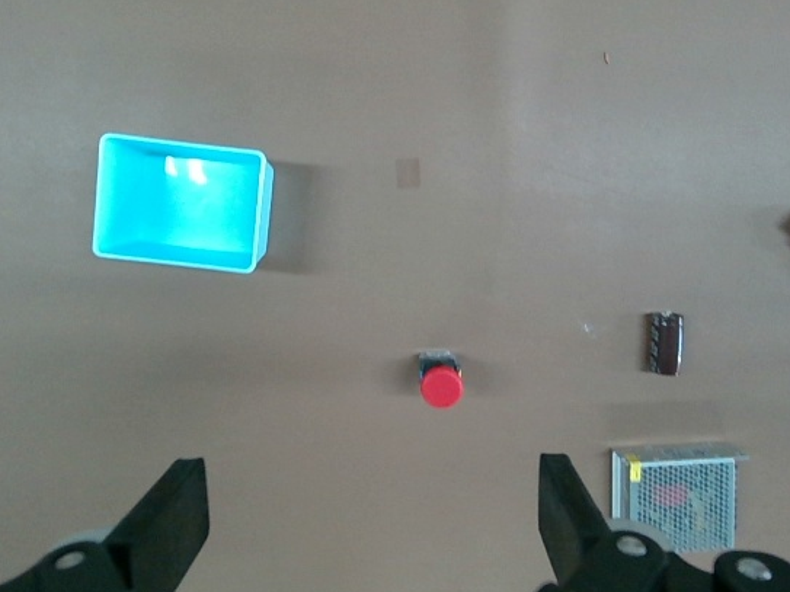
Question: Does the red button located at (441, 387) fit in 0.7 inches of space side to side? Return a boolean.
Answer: False

